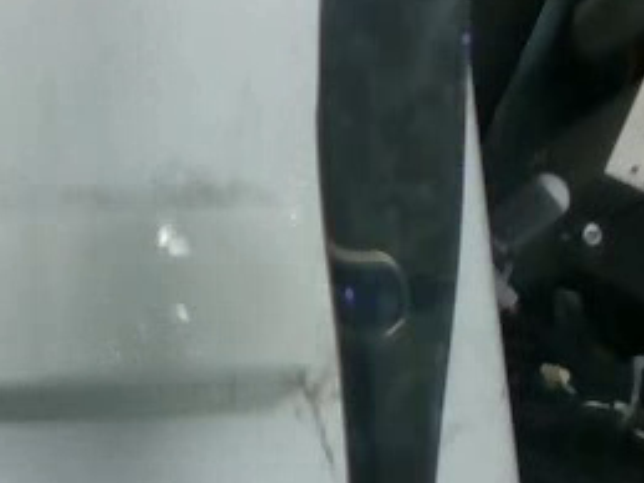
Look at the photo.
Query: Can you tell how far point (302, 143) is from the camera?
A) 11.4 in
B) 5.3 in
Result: A
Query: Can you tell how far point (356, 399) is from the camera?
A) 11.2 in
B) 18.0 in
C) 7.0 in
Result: C
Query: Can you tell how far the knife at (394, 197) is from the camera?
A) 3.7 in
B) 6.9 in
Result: B
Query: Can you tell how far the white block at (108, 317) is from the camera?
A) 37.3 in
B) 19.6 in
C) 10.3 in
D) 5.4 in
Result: C
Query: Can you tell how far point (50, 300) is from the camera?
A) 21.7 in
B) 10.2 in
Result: B
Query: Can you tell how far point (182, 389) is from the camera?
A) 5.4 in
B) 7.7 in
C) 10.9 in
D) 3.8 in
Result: C
